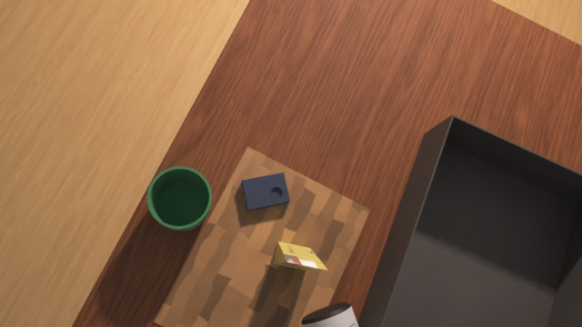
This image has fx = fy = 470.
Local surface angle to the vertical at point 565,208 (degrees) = 90
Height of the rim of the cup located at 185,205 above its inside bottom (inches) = 2.8
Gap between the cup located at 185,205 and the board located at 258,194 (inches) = 2.0
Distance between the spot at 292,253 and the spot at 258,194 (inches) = 4.7
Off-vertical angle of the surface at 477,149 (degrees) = 0
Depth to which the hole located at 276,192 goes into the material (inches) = 0.2
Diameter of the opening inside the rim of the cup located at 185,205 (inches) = 3.0
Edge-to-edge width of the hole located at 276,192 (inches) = 0.7
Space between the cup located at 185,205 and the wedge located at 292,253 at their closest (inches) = 4.4
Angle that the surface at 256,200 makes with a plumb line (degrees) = 90
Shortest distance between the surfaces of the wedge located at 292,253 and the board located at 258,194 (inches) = 2.1
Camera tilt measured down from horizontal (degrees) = 75
